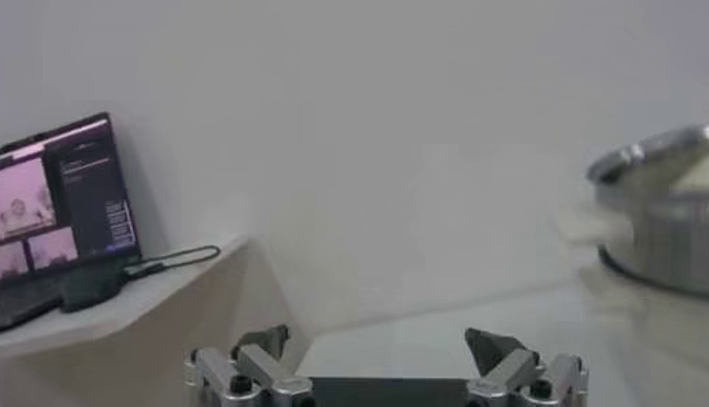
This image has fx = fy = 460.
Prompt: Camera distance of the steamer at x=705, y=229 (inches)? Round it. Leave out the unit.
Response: 11

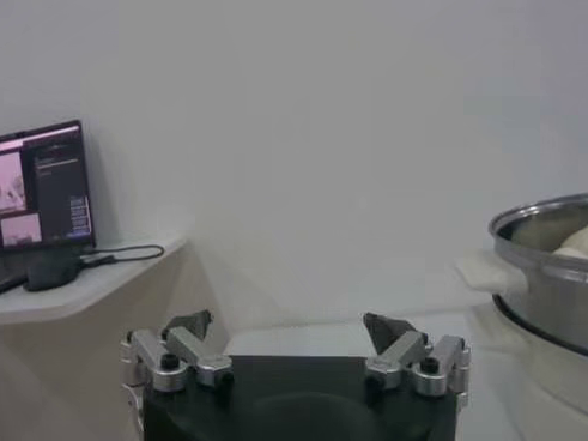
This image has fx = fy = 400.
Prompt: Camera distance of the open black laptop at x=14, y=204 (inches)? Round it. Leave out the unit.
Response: 30

